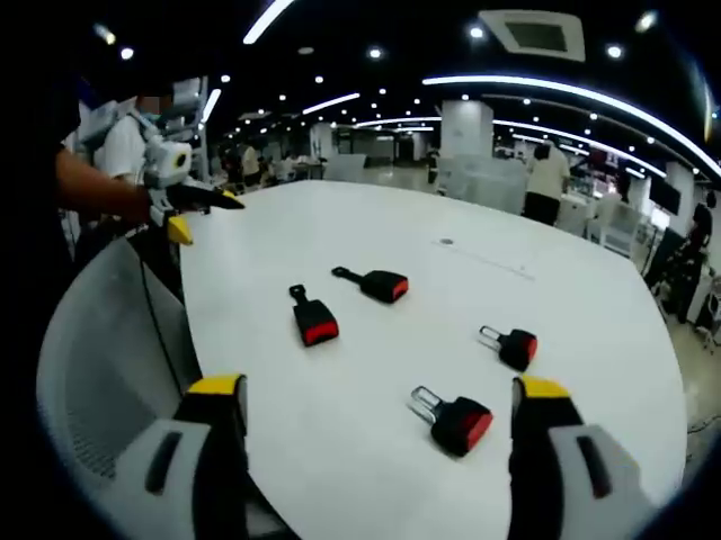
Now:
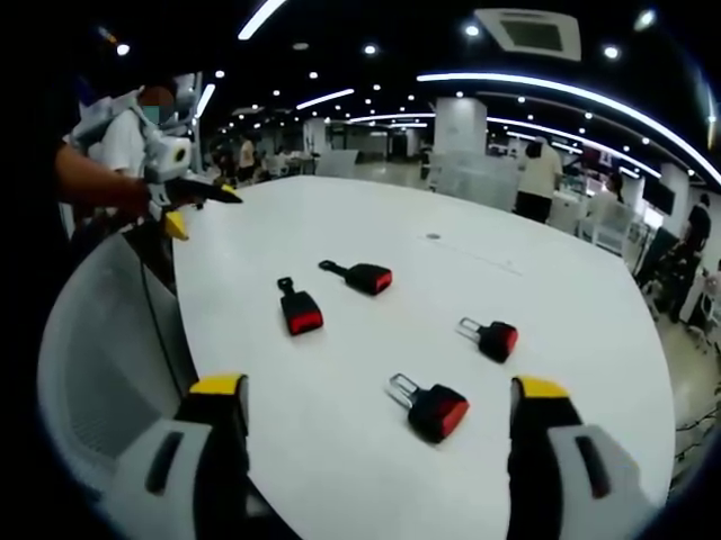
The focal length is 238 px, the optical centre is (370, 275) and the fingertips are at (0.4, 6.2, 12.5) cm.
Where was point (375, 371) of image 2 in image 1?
[394, 383]
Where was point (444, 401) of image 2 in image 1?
[469, 414]
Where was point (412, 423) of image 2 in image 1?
[435, 437]
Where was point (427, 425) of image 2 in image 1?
[452, 439]
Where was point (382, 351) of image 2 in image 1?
[401, 362]
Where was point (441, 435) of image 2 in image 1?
[465, 449]
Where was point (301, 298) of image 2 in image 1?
[315, 307]
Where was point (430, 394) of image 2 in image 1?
[454, 407]
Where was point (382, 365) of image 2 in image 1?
[401, 375]
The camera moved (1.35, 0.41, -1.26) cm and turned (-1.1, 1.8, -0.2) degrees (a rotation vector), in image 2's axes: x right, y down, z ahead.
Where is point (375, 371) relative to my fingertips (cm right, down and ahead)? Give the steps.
Match in image 1: (394, 383)
Lens distortion: too large to triangulate
Estimated depth ≈ 26.3 cm
Right of the camera ≈ 0.7 cm
Down from the camera ≈ 11.3 cm
Offset = (right, down, depth) − fingertips = (0.7, 11.3, 26.3) − (0.4, 6.2, 12.5) = (0.3, 5.1, 13.8) cm
If I closed now, would that point be between the fingertips? no
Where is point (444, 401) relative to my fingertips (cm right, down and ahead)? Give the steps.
Match in image 1: (469, 414)
Lens distortion: too large to triangulate
Estimated depth ≈ 19.6 cm
Right of the camera ≈ 7.1 cm
Down from the camera ≈ 11.9 cm
Offset = (right, down, depth) − fingertips = (7.1, 11.9, 19.6) − (0.4, 6.2, 12.5) = (6.7, 5.7, 7.1) cm
If I closed now, would that point be between the fingertips? no
